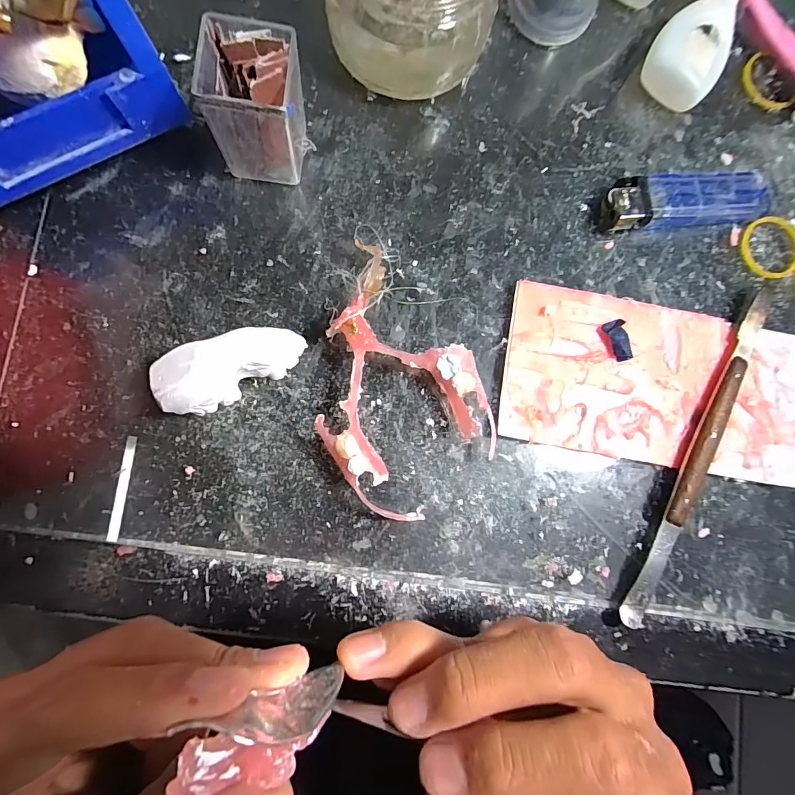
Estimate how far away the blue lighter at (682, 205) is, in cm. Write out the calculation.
Endpoints: (598, 205), (771, 195)
True size ≈ 8.5 cm
Apparent size = √((771 − 598)² + (205 − 195)²) = 173 px
Focal length ≈ 430 px
Depth = focal length × true size ÷ apparent size = 430 × 8.5 ÷ 173 = 21.1 cm
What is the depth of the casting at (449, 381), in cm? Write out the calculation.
Endpoints: (355, 240), (422, 520)
True size ≈ 12.6 cm
Apparent size = √((422 − 355)² + (520 − 240)²) = 288 px
Depth = focal length × true size ÷ apparent size = 430 × 12.6 ÷ 288 = 18.8 cm
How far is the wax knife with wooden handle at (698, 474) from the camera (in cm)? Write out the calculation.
Endpoints: (767, 294), (628, 627)
True size ≈ 16.8 cm
Apparent size = √((767 − 628)² + (627 − 294)²) = 361 px
Depth = focal length × true size ÷ apparent size = 430 × 16.8 ÷ 361 = 20.0 cm
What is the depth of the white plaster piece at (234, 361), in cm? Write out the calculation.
Endpoints: (151, 393), (306, 342)
True size ≈ 6.9 cm
Apparent size = √((306 − 151)² + (393 − 342)²) = 163 px
Depth = focal length × true size ÷ apparent size = 430 × 6.9 ÷ 163 = 18.2 cm
